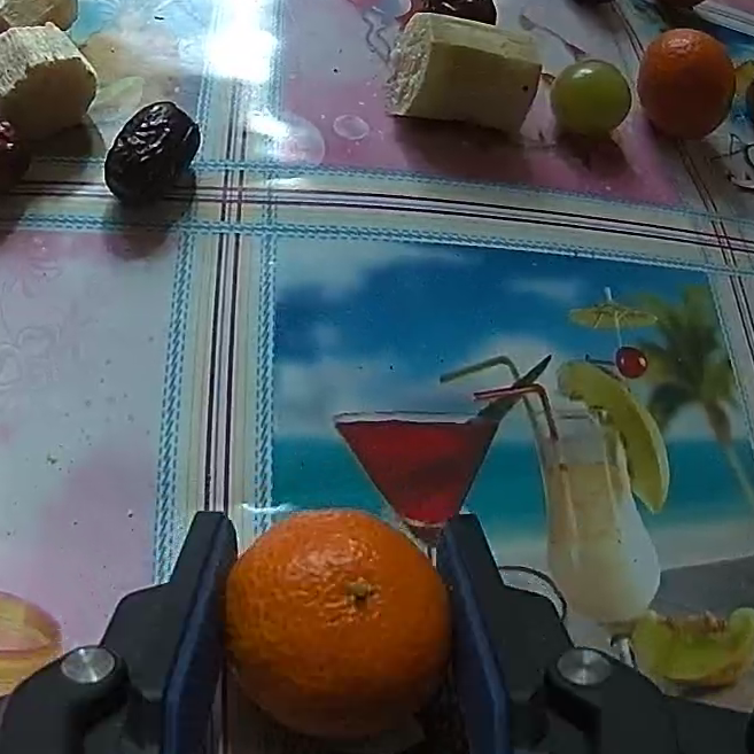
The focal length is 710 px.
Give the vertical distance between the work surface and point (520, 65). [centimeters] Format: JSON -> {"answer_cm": 2.5}
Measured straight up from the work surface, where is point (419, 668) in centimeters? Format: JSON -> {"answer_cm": 3.4}
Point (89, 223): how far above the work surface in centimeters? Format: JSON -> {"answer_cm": 0.0}
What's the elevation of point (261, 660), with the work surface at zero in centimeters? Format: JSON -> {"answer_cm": 3.0}
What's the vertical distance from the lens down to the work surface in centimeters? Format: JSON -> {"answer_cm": 13.5}
